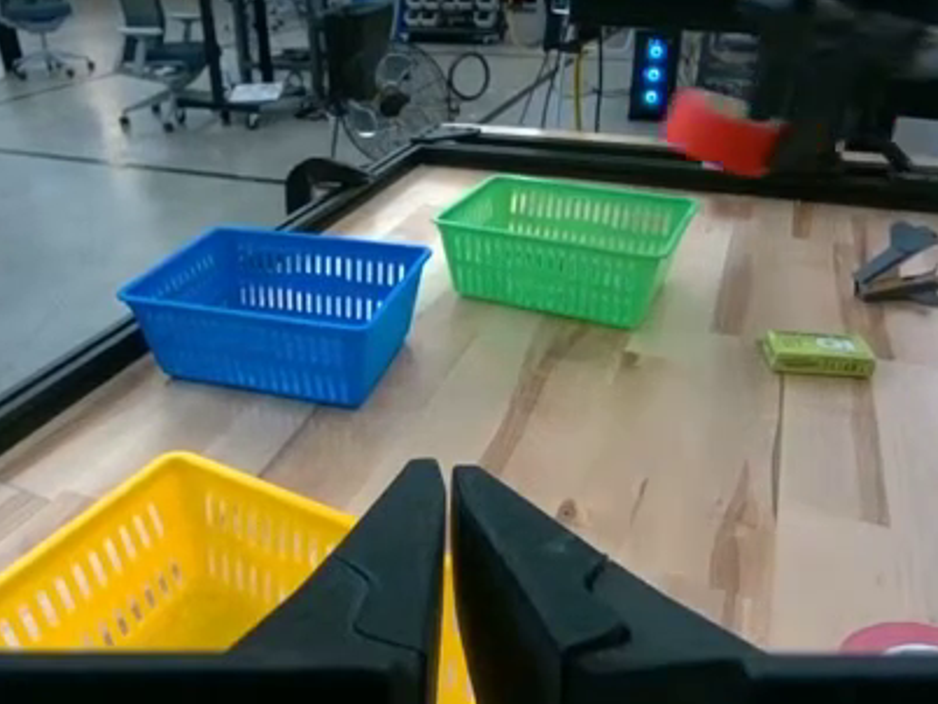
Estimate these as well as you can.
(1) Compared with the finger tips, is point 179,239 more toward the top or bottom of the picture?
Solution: Top.
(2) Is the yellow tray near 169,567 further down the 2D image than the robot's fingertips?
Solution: Yes.
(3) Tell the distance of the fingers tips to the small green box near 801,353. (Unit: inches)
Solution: Approx. 17 inches.
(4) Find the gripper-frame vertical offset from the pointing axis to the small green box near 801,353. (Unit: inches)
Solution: Down 4 inches.
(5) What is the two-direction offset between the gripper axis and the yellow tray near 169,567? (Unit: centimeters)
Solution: Left 10 centimeters, then down 13 centimeters.
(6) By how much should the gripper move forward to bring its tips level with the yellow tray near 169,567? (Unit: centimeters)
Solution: Approx. 17 centimeters.
